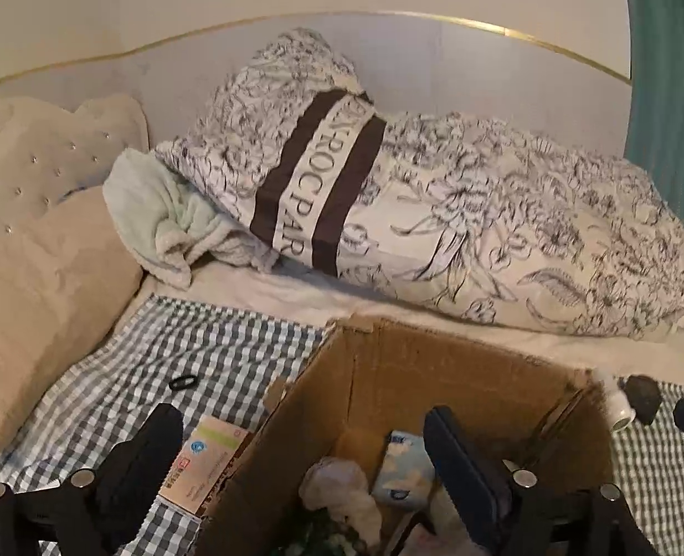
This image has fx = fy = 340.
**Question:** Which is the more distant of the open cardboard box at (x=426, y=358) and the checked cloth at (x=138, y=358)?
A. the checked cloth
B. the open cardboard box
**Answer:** A.

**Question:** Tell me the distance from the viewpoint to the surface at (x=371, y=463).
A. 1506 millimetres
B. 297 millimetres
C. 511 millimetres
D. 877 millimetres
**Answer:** B.

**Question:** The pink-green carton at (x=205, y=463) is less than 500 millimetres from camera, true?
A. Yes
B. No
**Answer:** A.

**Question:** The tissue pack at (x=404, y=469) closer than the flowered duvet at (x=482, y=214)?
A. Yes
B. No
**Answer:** A.

